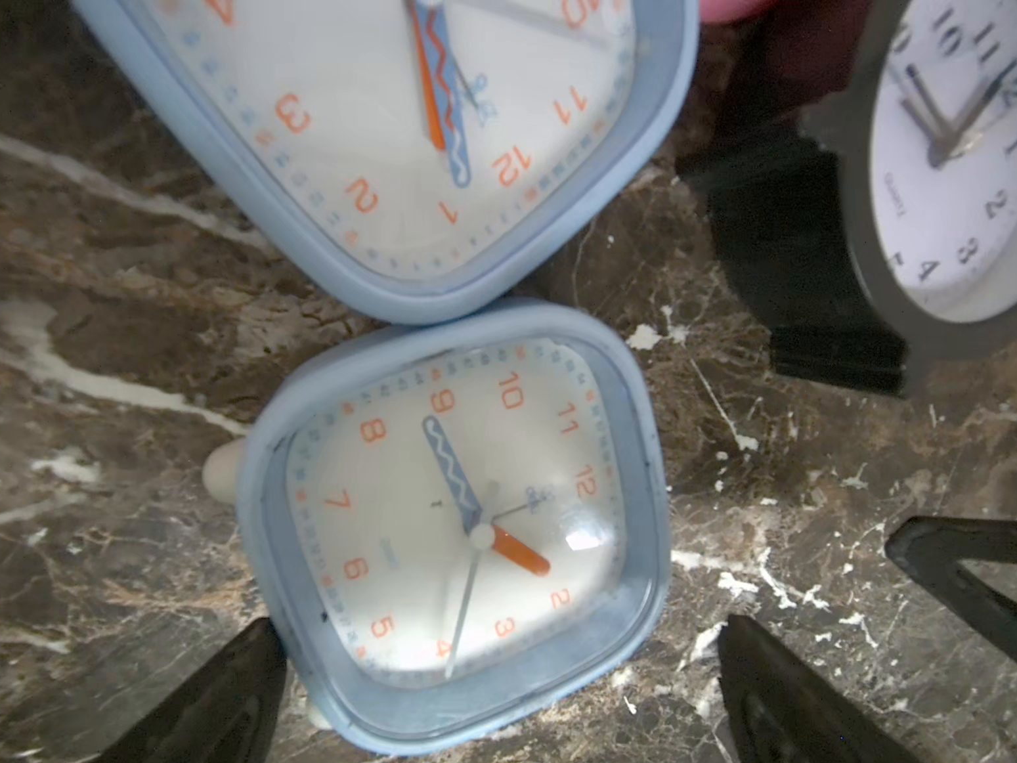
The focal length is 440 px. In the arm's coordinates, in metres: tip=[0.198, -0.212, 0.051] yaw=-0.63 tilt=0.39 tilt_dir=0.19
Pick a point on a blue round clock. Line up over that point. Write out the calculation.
Blue round clock: at (420, 138)
Where the gripper would land: (488, 611)
Gap right in the image ≈ -0.013 m
Gap up in the image ≈ 0.096 m
Image right, in the arm's axes = (cos(yaw), sin(yaw)) = (cos(-0.63), sin(-0.63)) = (0.808, -0.589)
Image up, in the arm's axes = (-sin(yaw), cos(yaw)) = (0.589, 0.808)
Move = gap right × image right + gap up × image up = -0.013 × (0.808, -0.589) + 0.096 × (0.589, 0.808) = (0.046, 0.085) m
Target = tip + move = (0.198, -0.212) + (0.046, 0.085) = (0.244, -0.127) m
Distance to move = √(0.046² + 0.085²) = 0.097 m
Lined up before moving (within 0.02 m)? 0.097 ≥ 0.02, so no
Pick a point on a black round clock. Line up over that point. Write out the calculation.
Black round clock: at (910, 173)
Where the gripper would land: (488, 611)
Gap right in the image ≈ 0.118 m
Gap up in the image ≈ 0.100 m
Image right, in the arm's axes = (cos(yaw), sin(yaw)) = (cos(-0.63), sin(-0.63)) = (0.808, -0.589)
Image up, in the arm's axes = (-sin(yaw), cos(yaw)) = (0.589, 0.808)
Move = gap right × image right + gap up × image up = 0.118 × (0.808, -0.589) + 0.100 × (0.589, 0.808) = (0.154, 0.011) m
Target = tip + move = (0.198, -0.212) + (0.154, 0.011) = (0.352, -0.201) m
Distance to move = √(0.154² + 0.011²) = 0.154 m
Lined up before moving (within 0.02 m)? 0.154 ≥ 0.02, so no
